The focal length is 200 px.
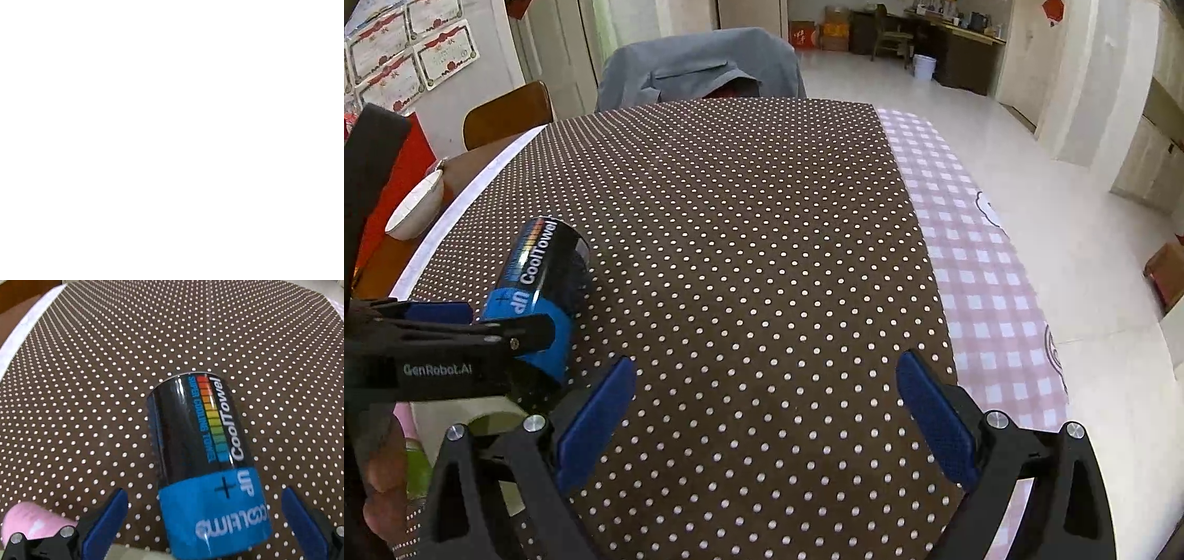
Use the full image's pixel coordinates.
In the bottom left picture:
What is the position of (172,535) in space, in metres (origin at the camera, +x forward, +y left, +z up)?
(0.101, 0.002, -0.064)

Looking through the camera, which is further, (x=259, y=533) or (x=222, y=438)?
(x=222, y=438)

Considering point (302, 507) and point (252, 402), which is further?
point (252, 402)

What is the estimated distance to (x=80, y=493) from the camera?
0.537 feet

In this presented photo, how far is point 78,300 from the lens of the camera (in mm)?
322

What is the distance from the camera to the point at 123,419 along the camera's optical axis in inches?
7.61

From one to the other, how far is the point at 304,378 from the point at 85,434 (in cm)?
25.3

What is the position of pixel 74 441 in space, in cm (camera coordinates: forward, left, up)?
(18.8, 9.9, -2.0)

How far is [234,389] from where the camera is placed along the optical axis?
0.657 feet

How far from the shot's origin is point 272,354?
0.22m

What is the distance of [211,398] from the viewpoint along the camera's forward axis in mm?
125

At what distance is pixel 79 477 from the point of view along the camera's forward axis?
0.17 metres

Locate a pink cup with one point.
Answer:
(34, 525)

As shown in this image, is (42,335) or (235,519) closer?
(235,519)

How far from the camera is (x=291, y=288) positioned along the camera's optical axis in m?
0.31

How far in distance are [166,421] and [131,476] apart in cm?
7.1

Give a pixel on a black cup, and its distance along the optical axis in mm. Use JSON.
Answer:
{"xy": [201, 450], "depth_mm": 109}

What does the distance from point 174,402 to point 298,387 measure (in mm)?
160

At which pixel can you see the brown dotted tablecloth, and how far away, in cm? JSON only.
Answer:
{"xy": [300, 377], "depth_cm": 20.4}

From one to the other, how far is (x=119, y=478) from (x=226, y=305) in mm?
280
